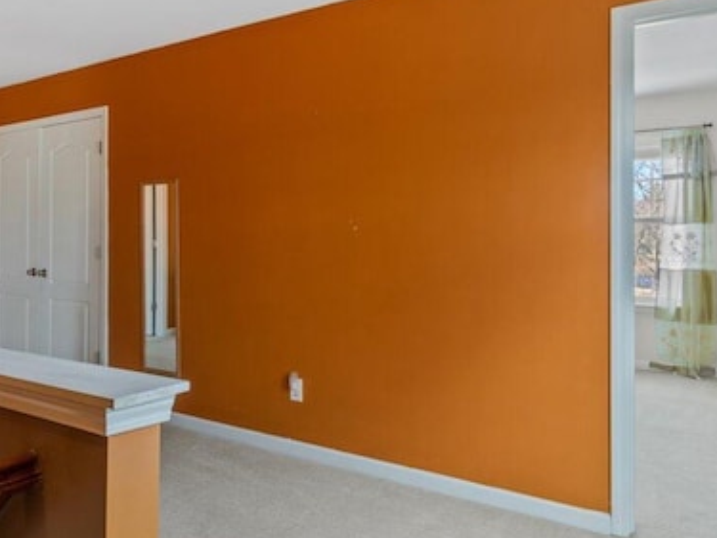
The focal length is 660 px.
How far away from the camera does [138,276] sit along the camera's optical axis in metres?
4.23

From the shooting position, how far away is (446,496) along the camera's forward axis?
3.10m

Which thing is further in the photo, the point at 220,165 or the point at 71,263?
the point at 71,263

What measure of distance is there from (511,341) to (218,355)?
68.6 inches

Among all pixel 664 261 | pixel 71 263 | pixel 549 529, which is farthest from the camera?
pixel 664 261

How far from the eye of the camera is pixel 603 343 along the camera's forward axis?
9.14ft

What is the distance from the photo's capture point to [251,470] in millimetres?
3335

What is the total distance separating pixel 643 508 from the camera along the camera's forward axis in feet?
10.1

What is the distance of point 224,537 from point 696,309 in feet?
15.5

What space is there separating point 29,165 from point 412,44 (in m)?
3.28

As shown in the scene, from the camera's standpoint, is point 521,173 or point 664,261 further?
point 664,261

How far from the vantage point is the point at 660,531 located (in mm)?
2852

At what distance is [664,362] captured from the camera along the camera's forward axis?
611 centimetres

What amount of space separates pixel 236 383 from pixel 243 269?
68 cm

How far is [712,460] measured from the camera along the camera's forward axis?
12.5 feet

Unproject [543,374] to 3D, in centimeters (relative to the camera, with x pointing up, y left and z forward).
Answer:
(-44, -77, 291)

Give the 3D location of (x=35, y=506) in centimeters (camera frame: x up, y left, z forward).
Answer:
(-45, 61, 118)

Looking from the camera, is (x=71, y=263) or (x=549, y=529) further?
(x=71, y=263)

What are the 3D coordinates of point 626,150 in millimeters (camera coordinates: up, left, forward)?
(468, -1037, 2736)

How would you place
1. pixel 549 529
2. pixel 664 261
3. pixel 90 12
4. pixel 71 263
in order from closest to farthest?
pixel 549 529 → pixel 90 12 → pixel 71 263 → pixel 664 261

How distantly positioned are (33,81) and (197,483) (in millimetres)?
3468

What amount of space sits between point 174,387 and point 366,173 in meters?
2.31

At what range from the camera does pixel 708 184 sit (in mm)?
5812
